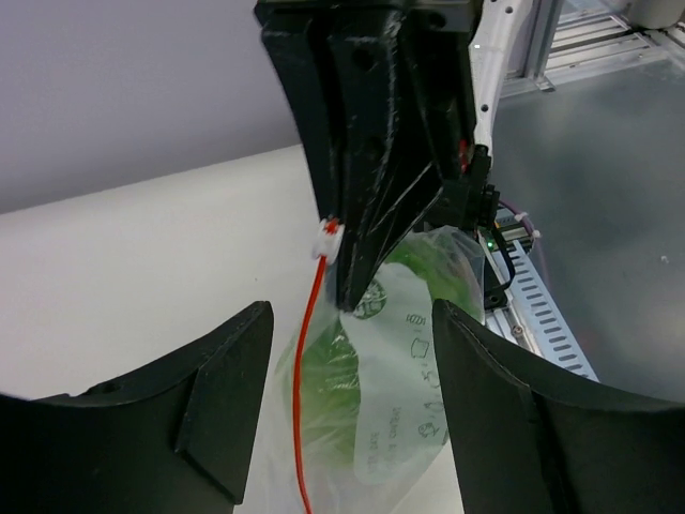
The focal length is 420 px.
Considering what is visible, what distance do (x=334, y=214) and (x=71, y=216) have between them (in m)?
0.627

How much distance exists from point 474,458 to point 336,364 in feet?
0.377

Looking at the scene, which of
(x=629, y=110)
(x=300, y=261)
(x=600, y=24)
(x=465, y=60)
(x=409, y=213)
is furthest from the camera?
(x=600, y=24)

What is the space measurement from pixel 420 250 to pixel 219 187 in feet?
1.502

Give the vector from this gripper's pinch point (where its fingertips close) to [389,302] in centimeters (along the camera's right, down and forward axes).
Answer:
(2.0, 0.4, 6.5)

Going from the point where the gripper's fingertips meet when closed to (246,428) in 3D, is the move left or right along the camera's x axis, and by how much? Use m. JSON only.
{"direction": "left", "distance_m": 0.029}

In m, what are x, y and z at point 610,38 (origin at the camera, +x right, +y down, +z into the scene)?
(0.472, -0.394, 0.742)

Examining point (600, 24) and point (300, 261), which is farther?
point (600, 24)

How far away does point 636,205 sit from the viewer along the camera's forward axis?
1.726ft

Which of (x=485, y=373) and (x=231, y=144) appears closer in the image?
(x=485, y=373)

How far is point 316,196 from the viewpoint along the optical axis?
0.183m

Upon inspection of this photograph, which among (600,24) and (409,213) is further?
(600,24)

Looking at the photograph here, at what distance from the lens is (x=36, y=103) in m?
0.580

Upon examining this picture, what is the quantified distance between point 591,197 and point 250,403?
55.8cm

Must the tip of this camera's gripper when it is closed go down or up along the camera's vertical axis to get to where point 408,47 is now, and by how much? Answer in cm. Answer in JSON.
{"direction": "up", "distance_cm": 8.8}

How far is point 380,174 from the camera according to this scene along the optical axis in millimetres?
164

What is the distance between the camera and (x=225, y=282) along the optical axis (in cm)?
53.3

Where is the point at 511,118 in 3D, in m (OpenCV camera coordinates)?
(0.255, -0.217, 0.649)

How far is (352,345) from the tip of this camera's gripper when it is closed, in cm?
6.0

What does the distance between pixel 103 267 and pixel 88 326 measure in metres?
0.091

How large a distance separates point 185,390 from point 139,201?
64.6 cm

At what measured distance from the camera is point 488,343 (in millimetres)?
101

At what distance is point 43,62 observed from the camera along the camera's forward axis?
542 millimetres

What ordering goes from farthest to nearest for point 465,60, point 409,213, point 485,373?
point 409,213, point 465,60, point 485,373

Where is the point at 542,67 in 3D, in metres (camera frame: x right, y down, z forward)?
(0.326, -0.318, 0.694)

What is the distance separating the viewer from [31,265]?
593mm

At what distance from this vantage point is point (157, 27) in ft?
1.758
